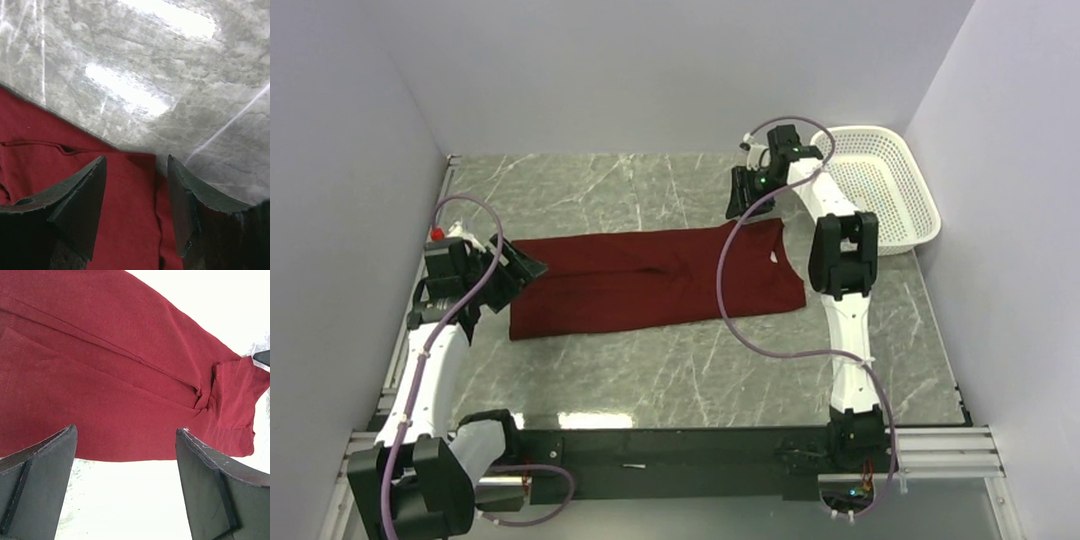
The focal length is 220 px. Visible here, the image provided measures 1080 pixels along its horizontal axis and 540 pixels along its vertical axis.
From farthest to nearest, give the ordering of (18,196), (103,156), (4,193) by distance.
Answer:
(4,193) → (18,196) → (103,156)

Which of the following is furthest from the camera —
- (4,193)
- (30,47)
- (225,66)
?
(4,193)

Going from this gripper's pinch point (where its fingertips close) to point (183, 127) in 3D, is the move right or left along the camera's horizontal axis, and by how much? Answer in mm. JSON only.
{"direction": "right", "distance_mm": 31}

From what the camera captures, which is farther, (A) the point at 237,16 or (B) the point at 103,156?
(B) the point at 103,156

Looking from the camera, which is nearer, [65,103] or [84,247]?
[84,247]

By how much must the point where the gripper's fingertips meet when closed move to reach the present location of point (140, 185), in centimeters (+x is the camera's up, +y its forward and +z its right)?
(-2.0, 1.6, 0.4)

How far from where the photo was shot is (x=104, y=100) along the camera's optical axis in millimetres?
169

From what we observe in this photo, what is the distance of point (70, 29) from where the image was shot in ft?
0.53

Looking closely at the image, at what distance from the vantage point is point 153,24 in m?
0.13

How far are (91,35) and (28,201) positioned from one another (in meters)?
0.12

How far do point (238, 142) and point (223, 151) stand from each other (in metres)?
0.01

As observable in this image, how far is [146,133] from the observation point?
161mm

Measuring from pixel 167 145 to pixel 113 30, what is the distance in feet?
0.28

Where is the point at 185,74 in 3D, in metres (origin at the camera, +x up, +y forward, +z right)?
(0.037, 0.132, 0.031)

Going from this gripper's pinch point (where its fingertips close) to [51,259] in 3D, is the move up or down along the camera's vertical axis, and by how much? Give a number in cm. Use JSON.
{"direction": "down", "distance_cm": 2.1}

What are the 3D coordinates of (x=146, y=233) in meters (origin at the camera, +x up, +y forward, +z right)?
(-0.080, 0.179, 0.009)

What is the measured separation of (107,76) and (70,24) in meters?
0.05

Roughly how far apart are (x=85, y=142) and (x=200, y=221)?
0.452 ft

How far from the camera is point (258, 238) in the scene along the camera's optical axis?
36 mm

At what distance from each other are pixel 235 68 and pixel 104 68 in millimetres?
88

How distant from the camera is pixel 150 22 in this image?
0.432 feet

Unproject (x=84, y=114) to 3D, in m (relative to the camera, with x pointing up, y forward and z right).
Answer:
(0.017, 0.184, -0.041)

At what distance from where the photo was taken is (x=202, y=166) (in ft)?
0.49

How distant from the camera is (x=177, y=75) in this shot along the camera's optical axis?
0.442 ft

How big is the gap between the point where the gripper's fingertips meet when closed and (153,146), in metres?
0.02

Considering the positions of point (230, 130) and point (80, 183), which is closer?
point (80, 183)

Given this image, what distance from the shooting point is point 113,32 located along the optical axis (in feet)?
0.48
